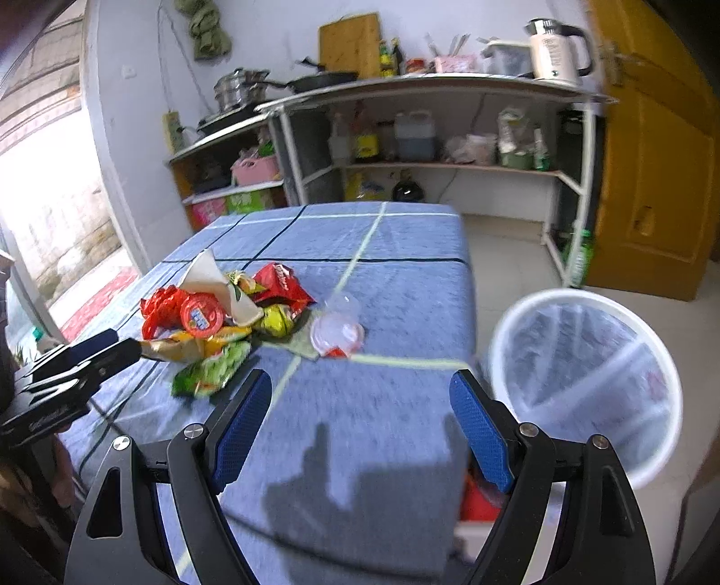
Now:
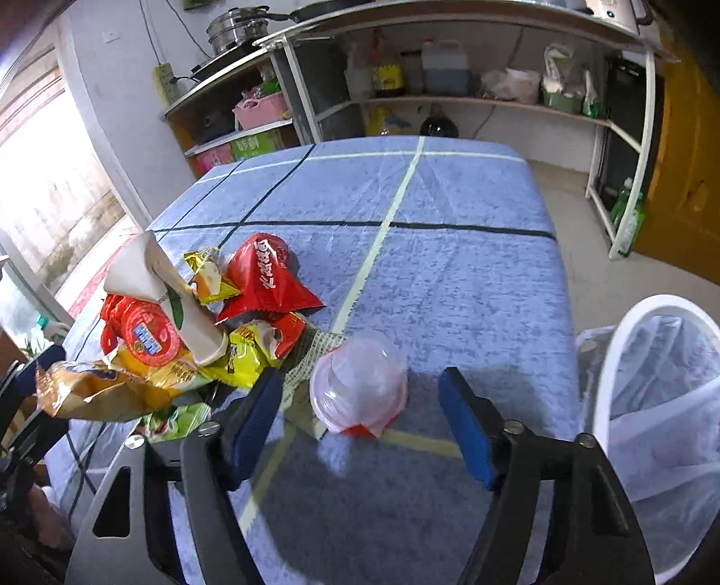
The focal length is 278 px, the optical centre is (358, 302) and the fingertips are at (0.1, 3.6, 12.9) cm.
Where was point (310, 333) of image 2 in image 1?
[309, 311]
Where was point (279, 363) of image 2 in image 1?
[292, 324]
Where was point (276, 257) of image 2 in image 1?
[288, 274]
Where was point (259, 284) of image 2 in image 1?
[279, 286]
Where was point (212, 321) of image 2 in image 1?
[253, 301]
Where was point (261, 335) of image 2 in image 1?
[282, 308]
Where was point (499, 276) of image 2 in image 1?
[421, 283]
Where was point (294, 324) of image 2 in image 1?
[300, 306]
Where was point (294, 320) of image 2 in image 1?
[300, 304]
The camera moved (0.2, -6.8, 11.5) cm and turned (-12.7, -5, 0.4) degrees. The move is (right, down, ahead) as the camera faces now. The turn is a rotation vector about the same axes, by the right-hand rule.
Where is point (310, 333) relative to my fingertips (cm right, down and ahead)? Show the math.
In image 1: (309, 311)
Lens distortion: small
Corrected for the turn = (309, 311) rotated by (12.7, 5, -0.4) degrees = (333, 249)
Parallax in y = 249 − 333 = -84 px
Pixels from centre = 249 − 302 = -53 px
Depth = (focal length × move down − pixels from centre × move ahead) / parallax = (278 × (-6.8) − (-53) × 11.5) / (-84) = (-1890.4 − (-609.5)) / (-84) = -1280.9 / (-84) = 15.2 cm
Right of the camera = (x − centre x) × depth / focal length = (310 − 358) × 15.2 / 278 = -2.6 cm
Down from the camera = (y − centre y) × depth / focal length = (333 − 302) × 15.2 / 278 = 1.7 cm
Offset = (right, down, depth) − fingertips = (-2.6, 1.7, 15.2) − (0.1, 3.6, 12.9) = (-2.7, -1.9, 2.3) cm
Would closing now pinch that exact spot? no
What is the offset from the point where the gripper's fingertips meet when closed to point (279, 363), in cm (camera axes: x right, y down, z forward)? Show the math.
In image 1: (292, 324)
Lens distortion: small
Corrected for the turn = (292, 324) rotated by (12.7, 5, -0.4) degrees = (317, 263)
Parallax in y = 263 − 363 = -100 px
Pixels from centre = 263 − 302 = -39 px
Depth = (focal length × move down − pixels from centre × move ahead) / parallax = (278 × (-6.8) − (-39) × 11.5) / (-100) = (-1890.4 − (-448.5)) / (-100) = -1441.9 / (-100) = 14.4 cm
Right of the camera ≈ -4.3 cm
Down from the camera ≈ 3.3 cm
Offset = (right, down, depth) − fingertips = (-4.3, 3.3, 14.4) − (0.1, 3.6, 12.9) = (-4.4, -0.3, 1.5) cm
Would closing now pinch that exact spot? no
